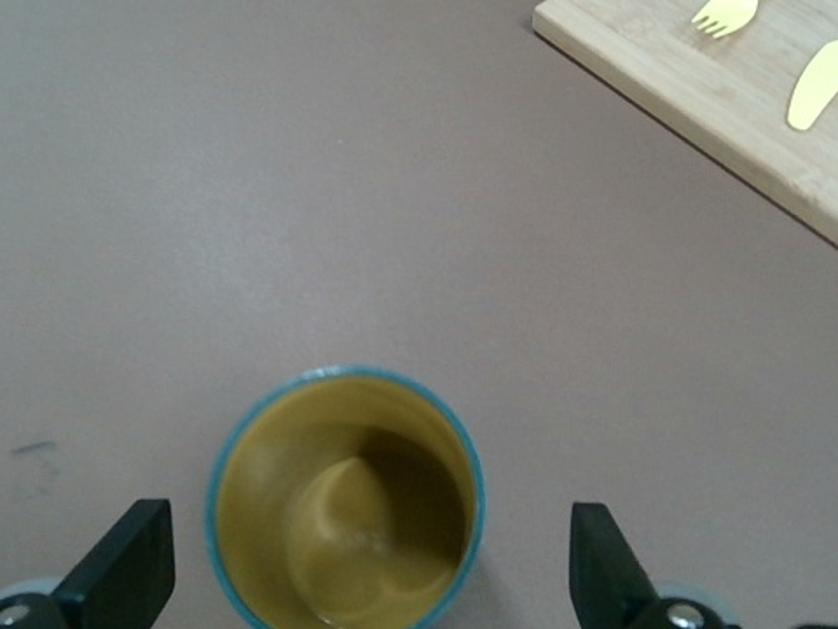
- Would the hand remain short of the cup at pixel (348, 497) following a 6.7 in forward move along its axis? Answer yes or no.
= No.
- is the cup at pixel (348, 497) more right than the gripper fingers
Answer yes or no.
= No.
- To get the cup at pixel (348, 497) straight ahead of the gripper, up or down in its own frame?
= Down.
